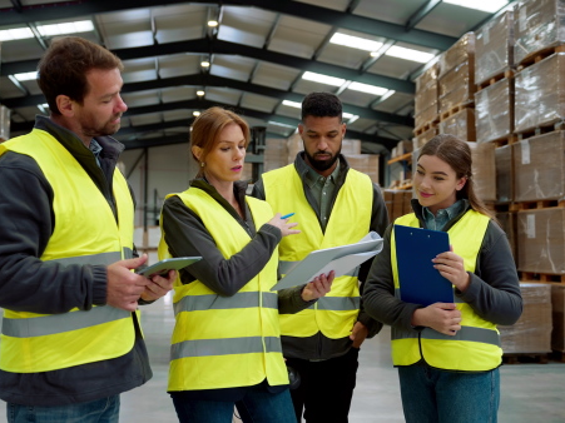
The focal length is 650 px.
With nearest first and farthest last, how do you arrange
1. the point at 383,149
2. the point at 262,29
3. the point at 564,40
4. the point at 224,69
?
the point at 564,40
the point at 262,29
the point at 224,69
the point at 383,149

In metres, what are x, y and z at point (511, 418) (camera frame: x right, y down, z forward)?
(1.87, 1.69, 5.29)

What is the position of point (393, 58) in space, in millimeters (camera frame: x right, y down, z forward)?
(2787, -3836, 16263)

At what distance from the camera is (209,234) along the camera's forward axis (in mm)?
2154

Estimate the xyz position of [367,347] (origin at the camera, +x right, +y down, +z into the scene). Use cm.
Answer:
(120, 192, 918)

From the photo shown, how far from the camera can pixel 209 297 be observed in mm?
2126

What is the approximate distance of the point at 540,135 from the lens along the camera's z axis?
7467mm

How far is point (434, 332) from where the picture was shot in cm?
238

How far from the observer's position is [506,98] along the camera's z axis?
26.2 feet

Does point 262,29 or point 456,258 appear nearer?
point 456,258

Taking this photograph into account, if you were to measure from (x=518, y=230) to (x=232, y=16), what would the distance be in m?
10.5

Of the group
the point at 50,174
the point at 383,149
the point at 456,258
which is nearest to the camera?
the point at 50,174

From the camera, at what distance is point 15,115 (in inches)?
918

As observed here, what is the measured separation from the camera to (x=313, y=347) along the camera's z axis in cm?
275

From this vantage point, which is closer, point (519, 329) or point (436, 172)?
point (436, 172)

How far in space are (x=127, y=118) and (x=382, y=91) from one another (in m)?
10.7

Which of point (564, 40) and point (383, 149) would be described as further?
point (383, 149)

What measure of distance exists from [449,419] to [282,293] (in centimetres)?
74

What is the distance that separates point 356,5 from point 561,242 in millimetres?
7927

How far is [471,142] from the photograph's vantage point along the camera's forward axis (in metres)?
8.79

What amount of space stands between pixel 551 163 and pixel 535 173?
0.30m

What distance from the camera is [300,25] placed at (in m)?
15.6

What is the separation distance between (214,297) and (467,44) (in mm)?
7775
